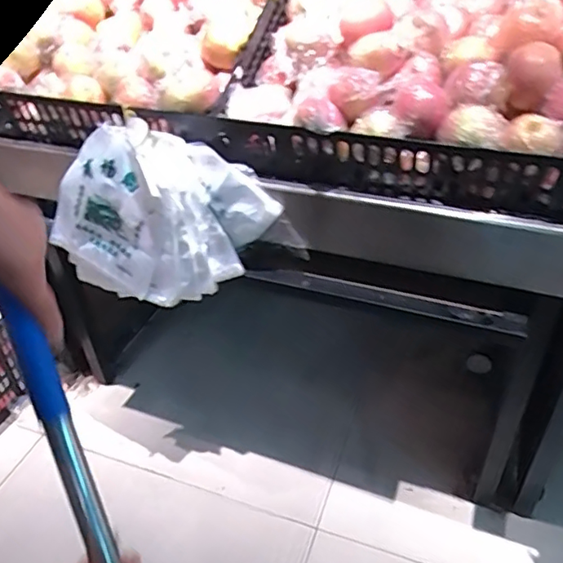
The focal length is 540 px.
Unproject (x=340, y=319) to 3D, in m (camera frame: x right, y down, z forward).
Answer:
(0.185, 0.118, 1.692)

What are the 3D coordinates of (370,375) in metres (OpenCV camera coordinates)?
(0.265, 0.282, 1.623)

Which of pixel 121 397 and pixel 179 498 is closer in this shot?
pixel 179 498

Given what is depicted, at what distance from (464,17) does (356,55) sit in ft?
0.835

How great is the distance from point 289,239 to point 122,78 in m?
0.442

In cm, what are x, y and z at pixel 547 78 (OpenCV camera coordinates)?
(40.4, -30.9, 82.5)

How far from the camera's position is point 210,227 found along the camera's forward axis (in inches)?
40.59

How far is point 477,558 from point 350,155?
3.232ft

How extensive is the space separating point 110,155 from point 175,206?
180mm

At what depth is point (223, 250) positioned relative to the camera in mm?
1056

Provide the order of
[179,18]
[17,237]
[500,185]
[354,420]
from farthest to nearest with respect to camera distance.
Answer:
[354,420] → [179,18] → [500,185] → [17,237]

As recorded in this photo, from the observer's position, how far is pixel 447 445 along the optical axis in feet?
4.739

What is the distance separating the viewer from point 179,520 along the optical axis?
1.335 m

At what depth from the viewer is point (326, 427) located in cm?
162.7

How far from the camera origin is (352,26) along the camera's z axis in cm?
100.0

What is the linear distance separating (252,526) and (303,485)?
0.162 metres

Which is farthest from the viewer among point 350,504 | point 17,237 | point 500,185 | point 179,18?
point 350,504

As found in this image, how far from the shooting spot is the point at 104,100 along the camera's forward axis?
107.0 cm

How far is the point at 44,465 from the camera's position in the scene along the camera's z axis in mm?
1600

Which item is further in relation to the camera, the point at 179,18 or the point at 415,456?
the point at 415,456

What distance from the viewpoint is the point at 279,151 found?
0.958 m

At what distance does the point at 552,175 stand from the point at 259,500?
1.029 m

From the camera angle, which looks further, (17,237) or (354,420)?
(354,420)
